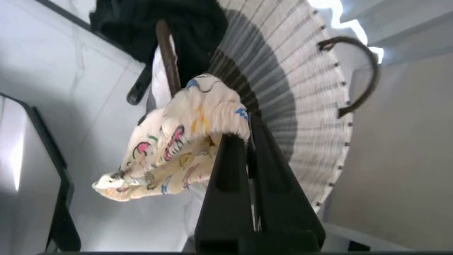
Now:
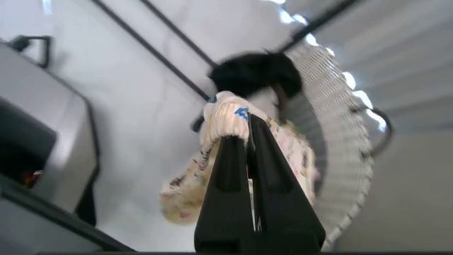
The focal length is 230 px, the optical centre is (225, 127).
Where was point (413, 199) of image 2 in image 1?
[415, 145]
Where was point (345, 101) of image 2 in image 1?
[311, 35]
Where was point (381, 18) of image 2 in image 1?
out of view
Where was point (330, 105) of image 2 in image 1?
[292, 43]
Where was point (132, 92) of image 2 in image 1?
[32, 67]
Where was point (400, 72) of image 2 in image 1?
out of view
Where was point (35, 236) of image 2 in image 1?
out of view
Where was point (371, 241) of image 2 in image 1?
[367, 197]
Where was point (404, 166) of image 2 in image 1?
[406, 106]
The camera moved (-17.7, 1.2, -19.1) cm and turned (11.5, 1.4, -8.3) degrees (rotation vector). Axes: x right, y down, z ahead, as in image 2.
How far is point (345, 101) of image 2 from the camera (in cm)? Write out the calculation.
Match in image 1: (311, 35)
Lens distortion: small
With the camera's turn undone = (311, 35) rotated by (-11.5, -1.4, 8.3) degrees = (309, 98)
Disparity in x = 309 − 345 = -36 px
Pixels from centre = 309 − 225 = 84 px
Depth = (focal length × move right − pixels from centre × move ahead) ÷ disparity = (230 × (-17.7) − 84 × (-19.1)) ÷ (-36) = (-4071 − (-1604.4)) ÷ (-36) = -2466.6 ÷ (-36) = 68.5 cm
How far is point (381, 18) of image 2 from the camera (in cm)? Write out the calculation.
Match in image 1: out of view, so can't triangulate
Depth by eye ≈ 110.9 cm
